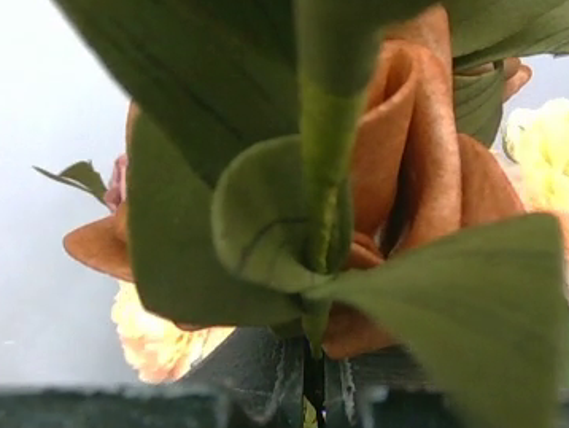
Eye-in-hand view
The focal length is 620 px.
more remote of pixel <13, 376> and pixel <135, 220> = Pixel <13, 376>.
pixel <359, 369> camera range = 83 millimeters.
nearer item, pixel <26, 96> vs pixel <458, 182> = Pixel <458, 182>.
